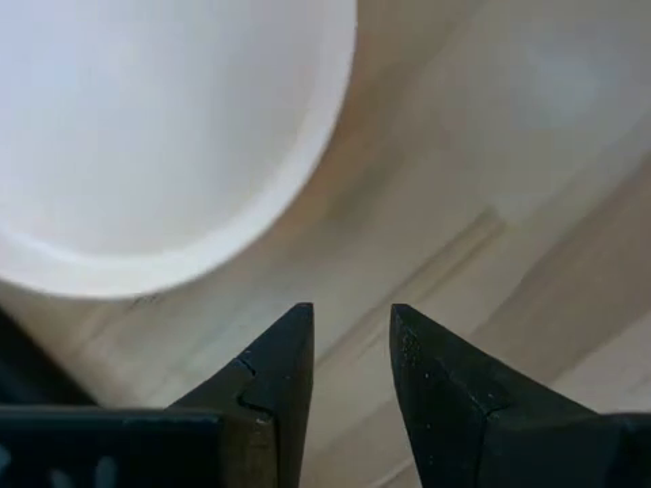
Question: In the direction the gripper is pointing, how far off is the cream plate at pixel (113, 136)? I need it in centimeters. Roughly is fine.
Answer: 7 cm

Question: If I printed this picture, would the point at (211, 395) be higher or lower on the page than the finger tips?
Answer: lower

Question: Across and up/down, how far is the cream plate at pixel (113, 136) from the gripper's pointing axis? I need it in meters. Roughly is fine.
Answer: 0.09 m left; 0.04 m up

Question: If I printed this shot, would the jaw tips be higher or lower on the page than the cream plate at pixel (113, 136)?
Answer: lower

